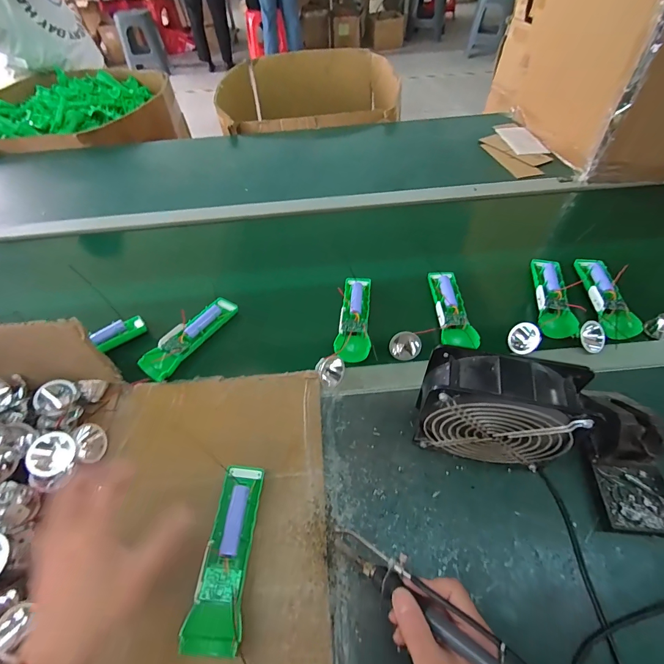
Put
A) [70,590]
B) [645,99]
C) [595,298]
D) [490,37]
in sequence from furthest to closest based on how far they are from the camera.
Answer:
1. [490,37]
2. [645,99]
3. [595,298]
4. [70,590]

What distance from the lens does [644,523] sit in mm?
359

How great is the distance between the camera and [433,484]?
1.338 ft

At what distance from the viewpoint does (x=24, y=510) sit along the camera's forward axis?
34.8cm

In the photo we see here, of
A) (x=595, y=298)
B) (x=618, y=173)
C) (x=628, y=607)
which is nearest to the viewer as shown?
(x=628, y=607)

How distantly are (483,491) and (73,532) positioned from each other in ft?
1.270

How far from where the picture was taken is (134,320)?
1.842 feet

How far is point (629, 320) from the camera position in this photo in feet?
1.610

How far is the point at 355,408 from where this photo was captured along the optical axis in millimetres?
472

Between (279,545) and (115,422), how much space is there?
10.16 inches

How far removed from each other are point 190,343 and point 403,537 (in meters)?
0.377

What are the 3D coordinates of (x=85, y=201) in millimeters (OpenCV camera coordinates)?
(-590, -312, 860)

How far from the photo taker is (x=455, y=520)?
1.262 ft

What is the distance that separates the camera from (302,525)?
382 millimetres

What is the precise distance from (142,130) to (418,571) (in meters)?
1.229

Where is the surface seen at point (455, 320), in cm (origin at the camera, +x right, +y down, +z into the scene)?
(17.9, -1.7, 52.2)

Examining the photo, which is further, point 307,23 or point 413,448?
point 307,23

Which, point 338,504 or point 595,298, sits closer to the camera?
point 338,504

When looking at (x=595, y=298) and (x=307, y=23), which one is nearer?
(x=595, y=298)

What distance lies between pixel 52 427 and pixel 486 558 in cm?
48.6

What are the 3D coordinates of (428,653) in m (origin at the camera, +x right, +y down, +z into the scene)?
(0.072, 0.240, 0.268)

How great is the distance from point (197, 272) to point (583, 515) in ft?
2.546

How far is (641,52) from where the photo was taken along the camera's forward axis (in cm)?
52.5
